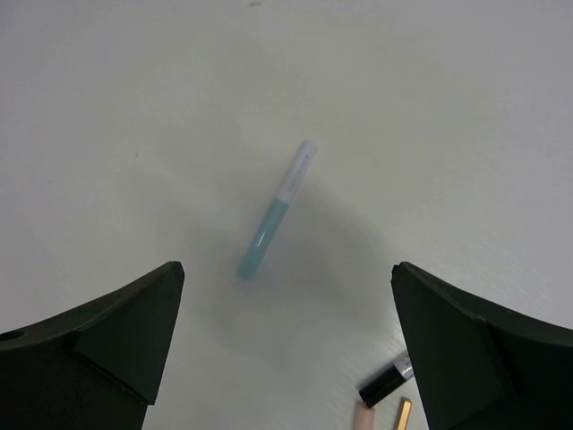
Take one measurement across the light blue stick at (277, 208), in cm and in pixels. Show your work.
True span ≈ 12.6 cm
Edge pixels: (243, 277), (311, 142)
Span in the image = √((311 - 243)² + (277 - 142)²) = 151 px
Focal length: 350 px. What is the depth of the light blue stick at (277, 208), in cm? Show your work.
Distance from the camera = focal length × true span / span in the image = 350 × 12.6 / 151 = 29.2 cm
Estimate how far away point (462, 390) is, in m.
0.090
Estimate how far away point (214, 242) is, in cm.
29.8
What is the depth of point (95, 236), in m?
0.318
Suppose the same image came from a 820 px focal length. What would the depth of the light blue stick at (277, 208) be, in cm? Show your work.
Distance from the camera = focal length × true span / span in the image = 820 × 12.6 / 151 = 68.4 cm
